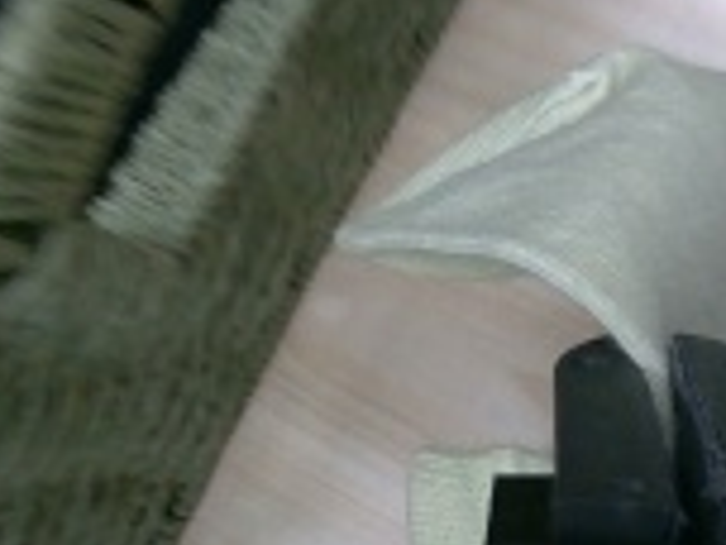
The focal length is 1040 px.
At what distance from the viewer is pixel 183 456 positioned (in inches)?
8.85

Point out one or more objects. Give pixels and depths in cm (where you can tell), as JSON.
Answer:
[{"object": "green sock", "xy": [699, 188]}, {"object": "basket wall", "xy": [2, 413], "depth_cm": 15.7}]

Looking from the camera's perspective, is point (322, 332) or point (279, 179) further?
point (322, 332)

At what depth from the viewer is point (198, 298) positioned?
19.3 centimetres

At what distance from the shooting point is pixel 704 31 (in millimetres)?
219

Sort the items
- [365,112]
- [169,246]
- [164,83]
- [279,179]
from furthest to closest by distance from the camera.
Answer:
[164,83]
[365,112]
[279,179]
[169,246]

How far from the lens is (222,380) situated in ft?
0.733

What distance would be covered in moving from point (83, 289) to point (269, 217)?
50mm

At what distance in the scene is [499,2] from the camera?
23.3 centimetres

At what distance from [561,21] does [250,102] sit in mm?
85

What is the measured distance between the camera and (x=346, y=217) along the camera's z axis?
0.785ft

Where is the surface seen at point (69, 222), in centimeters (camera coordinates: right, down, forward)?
(-3.8, -0.6, 14.8)

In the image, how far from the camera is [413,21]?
0.713 feet

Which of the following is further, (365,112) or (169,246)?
(365,112)

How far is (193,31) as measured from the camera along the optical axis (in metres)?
0.247

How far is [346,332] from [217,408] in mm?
32

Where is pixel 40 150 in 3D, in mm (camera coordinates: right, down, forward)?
(-38, -14, 137)

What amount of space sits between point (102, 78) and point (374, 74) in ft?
0.271
